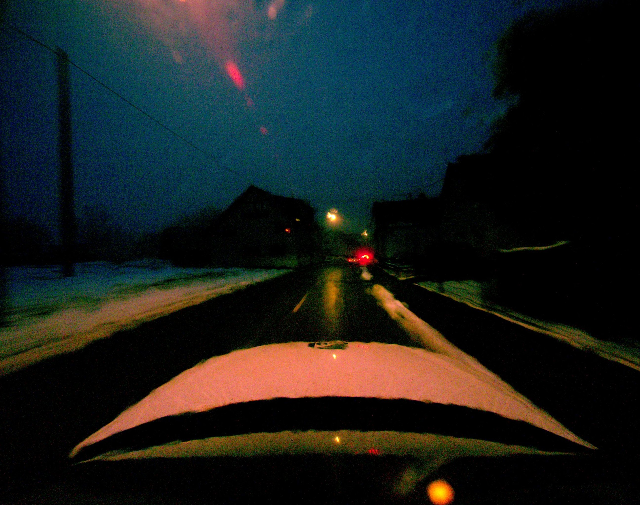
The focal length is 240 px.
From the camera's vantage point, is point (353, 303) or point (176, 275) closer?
point (353, 303)

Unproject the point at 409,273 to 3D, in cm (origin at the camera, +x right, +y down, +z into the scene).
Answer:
(482, 128, 1354)

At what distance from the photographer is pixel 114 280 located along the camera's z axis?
30.4ft

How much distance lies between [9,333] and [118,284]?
4113 mm

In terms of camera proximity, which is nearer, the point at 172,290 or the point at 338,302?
the point at 338,302

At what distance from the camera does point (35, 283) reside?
889 centimetres

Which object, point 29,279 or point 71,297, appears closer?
point 71,297

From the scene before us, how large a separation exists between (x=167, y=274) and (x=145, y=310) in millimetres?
6250

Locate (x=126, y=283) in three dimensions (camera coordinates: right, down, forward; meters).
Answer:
(-6.92, 1.12, 8.35)

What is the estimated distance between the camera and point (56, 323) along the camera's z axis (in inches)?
182

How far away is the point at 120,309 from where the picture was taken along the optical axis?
5.79m

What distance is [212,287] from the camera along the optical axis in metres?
9.59

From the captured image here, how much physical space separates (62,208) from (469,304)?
705 inches

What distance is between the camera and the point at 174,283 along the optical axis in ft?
30.5

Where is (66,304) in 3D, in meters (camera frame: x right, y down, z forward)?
(-6.08, 1.23, 5.64)

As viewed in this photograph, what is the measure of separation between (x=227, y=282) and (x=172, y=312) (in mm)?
5224

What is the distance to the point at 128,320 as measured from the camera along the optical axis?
5257 millimetres

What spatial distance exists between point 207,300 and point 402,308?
19.9ft

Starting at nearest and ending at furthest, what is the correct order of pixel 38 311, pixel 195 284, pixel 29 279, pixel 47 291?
1. pixel 38 311
2. pixel 47 291
3. pixel 195 284
4. pixel 29 279

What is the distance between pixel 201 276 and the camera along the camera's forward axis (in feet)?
37.2

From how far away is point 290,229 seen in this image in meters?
28.8

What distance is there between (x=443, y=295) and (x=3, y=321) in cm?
1008

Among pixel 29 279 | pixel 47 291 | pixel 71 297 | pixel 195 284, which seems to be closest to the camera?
pixel 71 297
